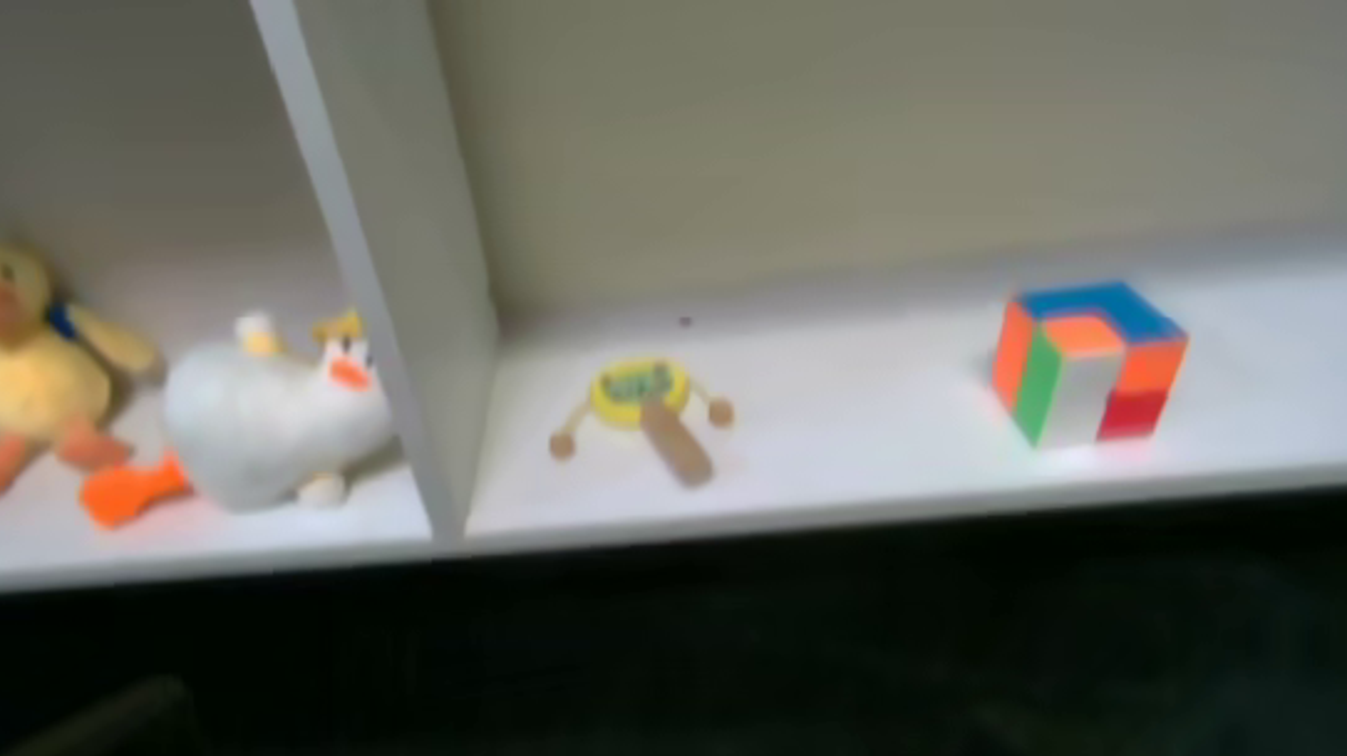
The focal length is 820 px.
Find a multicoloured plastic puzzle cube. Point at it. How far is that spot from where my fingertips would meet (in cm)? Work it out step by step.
Where the fingertips would meet: at (588, 703), depth ≈ 9.9 cm
Multicoloured plastic puzzle cube: at (1090, 345), depth ≈ 32.9 cm
Forward = object depth - fingertip depth = 32.9 - 9.9 = 23.0 cm
Right of the fingertips ≈ 20.5 cm
Down from the fingertips ≈ -7.5 cm
Total distance = sqrt(forward^2 + right^2 + down^2) = sqrt(23.0^2 + 20.5^2 + (-7.5)^2) = 31.7 cm
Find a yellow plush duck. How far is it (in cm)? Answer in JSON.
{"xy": [13, 350], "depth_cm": 42.4}
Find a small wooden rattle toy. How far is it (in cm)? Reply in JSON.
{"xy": [643, 387], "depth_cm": 41.4}
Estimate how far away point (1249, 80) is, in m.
0.429
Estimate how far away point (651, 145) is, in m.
0.443
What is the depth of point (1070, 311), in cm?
34.9
